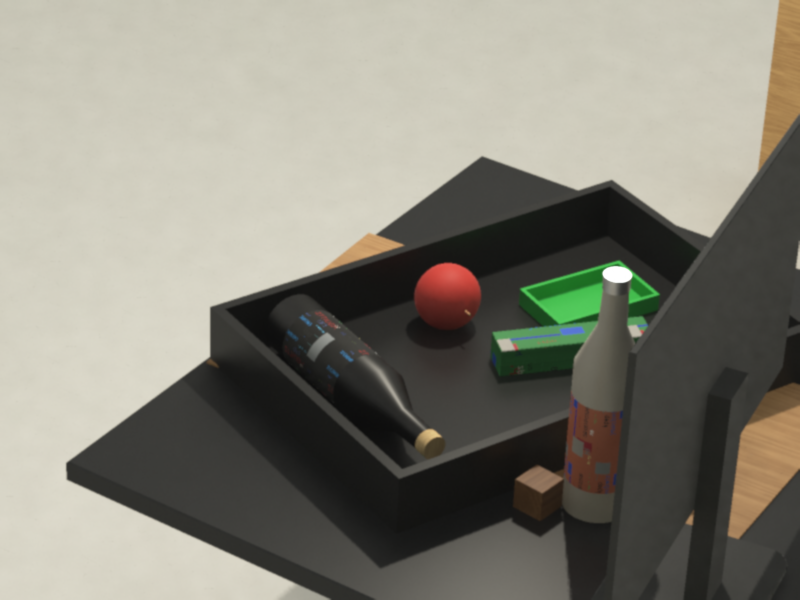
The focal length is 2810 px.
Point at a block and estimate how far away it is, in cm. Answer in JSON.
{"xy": [538, 492], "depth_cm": 309.9}
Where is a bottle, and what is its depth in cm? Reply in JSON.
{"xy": [347, 371], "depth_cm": 322.6}
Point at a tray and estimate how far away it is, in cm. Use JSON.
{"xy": [582, 297], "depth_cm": 350.2}
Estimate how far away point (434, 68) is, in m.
5.379
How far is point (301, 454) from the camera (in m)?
3.205
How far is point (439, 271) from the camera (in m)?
3.395
